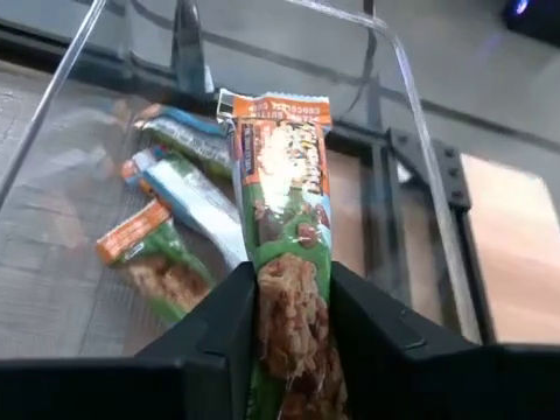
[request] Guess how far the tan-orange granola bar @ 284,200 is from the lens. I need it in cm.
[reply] 9.6 cm, roughly.
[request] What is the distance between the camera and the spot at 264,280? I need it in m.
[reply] Estimated at 0.088 m.
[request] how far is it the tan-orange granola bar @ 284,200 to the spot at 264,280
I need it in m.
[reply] approx 0.021 m
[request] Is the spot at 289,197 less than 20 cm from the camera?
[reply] yes
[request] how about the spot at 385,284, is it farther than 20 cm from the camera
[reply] yes
